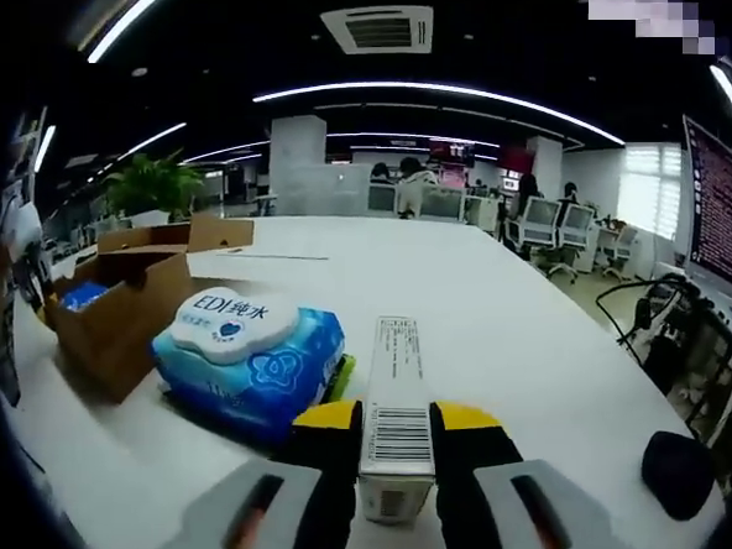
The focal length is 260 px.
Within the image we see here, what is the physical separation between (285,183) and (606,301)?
10.647 ft

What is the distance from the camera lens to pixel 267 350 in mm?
147

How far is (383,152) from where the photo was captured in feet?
14.728

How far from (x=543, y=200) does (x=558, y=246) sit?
1.891 feet

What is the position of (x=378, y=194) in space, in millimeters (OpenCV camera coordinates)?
(127, -827, 2606)

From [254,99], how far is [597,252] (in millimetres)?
6049

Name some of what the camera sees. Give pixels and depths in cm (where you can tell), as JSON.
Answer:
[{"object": "barcode", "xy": [401, 438], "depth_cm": 8.0}, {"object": "shoe box", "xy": [119, 299]}]

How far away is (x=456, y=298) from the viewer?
35.6cm

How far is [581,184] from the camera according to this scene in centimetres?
355.1

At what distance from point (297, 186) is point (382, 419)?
4.131 feet

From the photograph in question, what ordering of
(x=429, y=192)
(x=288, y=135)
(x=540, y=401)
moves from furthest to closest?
(x=288, y=135)
(x=429, y=192)
(x=540, y=401)

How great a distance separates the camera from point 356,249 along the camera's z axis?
1.944 feet

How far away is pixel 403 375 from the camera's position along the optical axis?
0.115 metres

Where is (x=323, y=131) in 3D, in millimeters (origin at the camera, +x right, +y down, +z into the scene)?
(-887, -2832, 4565)

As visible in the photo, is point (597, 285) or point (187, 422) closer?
point (187, 422)

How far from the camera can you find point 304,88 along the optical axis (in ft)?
10.126

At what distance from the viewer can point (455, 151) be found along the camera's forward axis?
3.058 m

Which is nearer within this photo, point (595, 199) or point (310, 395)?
point (310, 395)
